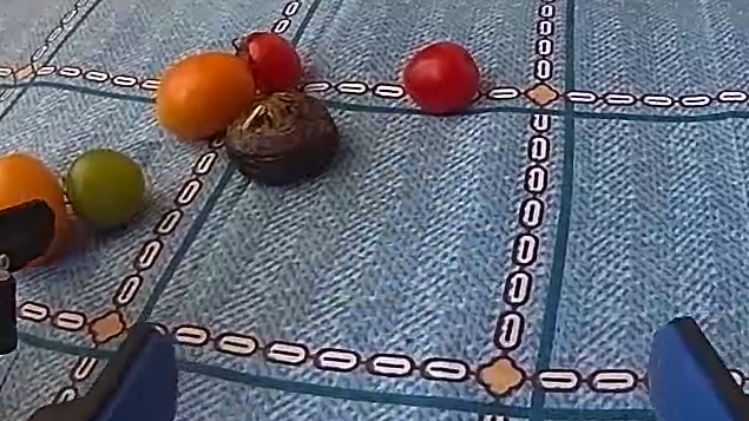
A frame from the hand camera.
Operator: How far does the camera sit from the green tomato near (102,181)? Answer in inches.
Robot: 9.5 inches
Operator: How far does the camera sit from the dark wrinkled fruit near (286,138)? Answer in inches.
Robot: 10.1 inches
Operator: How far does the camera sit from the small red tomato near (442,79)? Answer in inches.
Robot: 11.0 inches
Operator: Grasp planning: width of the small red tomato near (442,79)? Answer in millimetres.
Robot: 29 millimetres
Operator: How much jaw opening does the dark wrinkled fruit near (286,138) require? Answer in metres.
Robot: 0.038 metres
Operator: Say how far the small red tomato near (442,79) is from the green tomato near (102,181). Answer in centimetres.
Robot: 13.3 centimetres
